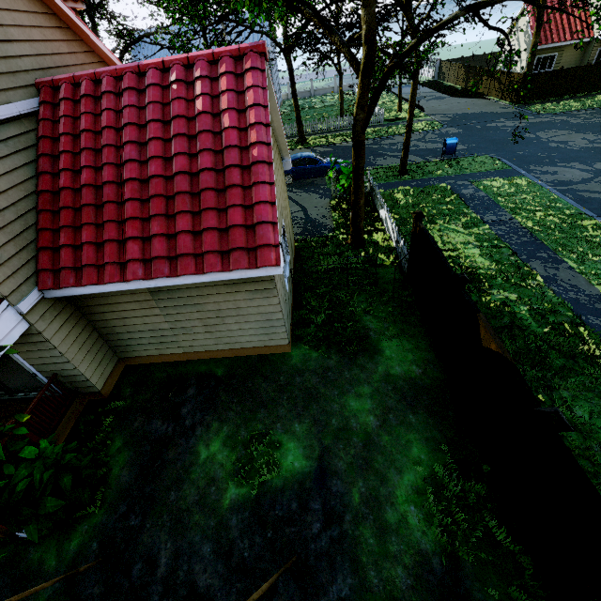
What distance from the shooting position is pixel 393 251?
1147 centimetres

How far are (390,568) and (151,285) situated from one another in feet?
21.9

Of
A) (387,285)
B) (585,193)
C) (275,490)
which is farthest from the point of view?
(585,193)

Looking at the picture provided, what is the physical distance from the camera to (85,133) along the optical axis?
656cm

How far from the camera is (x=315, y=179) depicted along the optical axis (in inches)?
750

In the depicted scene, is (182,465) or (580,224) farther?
(580,224)

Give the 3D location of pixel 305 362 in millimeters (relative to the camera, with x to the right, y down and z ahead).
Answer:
(141, 1681, 8211)

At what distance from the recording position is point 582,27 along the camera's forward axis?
2798 centimetres

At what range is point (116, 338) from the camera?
8164 mm

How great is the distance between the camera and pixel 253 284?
6922 mm

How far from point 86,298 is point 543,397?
35.3 ft

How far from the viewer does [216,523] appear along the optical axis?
5652 mm

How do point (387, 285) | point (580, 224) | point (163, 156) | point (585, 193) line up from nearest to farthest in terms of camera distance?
point (163, 156)
point (387, 285)
point (580, 224)
point (585, 193)

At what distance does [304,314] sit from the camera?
31.5 ft

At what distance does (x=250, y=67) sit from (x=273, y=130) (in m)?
2.90

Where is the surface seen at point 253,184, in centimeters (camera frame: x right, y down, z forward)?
(-97, -237, 614)

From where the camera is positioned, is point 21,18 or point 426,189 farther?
point 426,189

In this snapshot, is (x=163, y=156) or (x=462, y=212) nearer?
(x=163, y=156)

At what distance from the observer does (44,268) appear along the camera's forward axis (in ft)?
20.8

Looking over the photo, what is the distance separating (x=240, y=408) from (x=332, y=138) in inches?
993

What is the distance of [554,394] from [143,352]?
33.9 ft

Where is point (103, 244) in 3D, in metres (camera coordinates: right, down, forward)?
(-4.18, -1.19, 6.38)

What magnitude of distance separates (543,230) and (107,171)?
14488 mm
